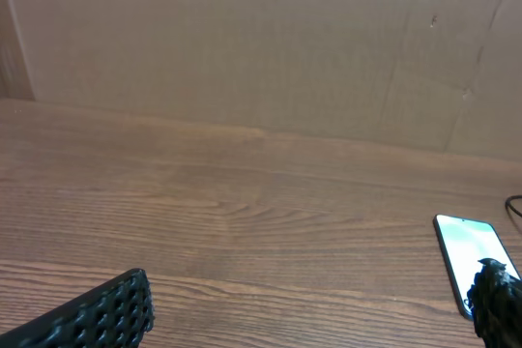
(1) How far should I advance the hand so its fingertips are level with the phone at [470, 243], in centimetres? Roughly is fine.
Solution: 23 cm
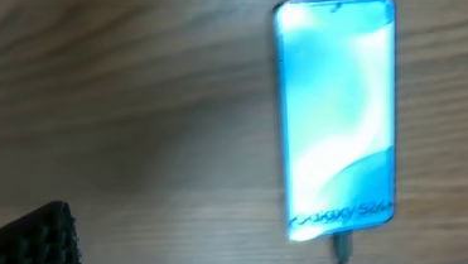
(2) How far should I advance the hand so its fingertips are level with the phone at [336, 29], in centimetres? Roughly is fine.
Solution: 17 cm
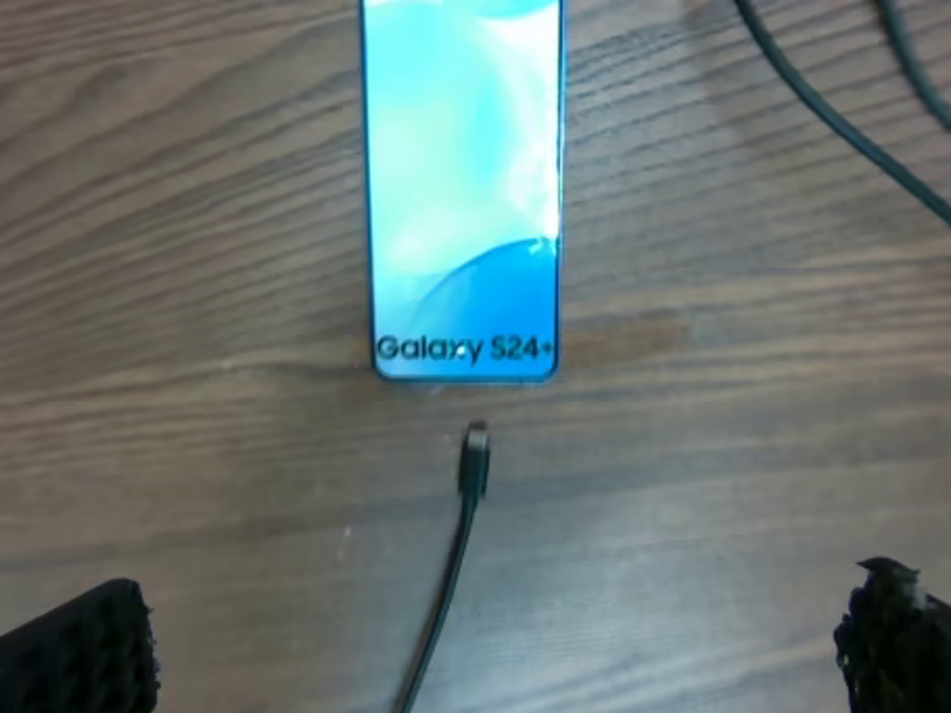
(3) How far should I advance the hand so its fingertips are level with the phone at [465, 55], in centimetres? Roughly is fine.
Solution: 21 cm
